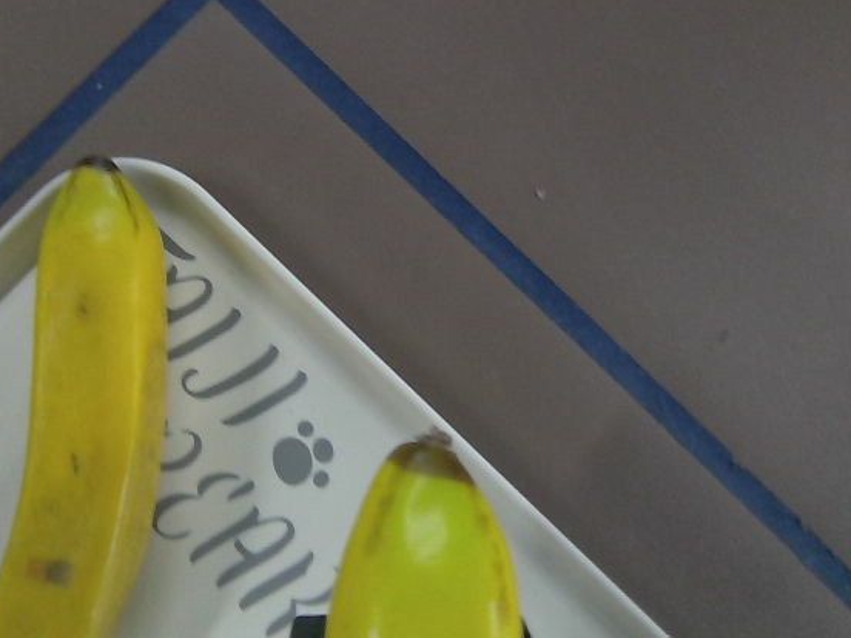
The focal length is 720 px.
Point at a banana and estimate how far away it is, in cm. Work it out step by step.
Position in the image: (77, 538)
Edge pixels: (31, 396), (163, 420)
Apparent size = sqrt((163 - 31)^2 + (420 - 396)^2) = 134 px
Physical size ≈ 3.5 cm
Distance = focal length * physical size / apparent size = 720 * 3.5 / 134 = 18.8 cm
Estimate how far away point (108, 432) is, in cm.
18.5
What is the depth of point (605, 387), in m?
0.24
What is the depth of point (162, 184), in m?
0.22
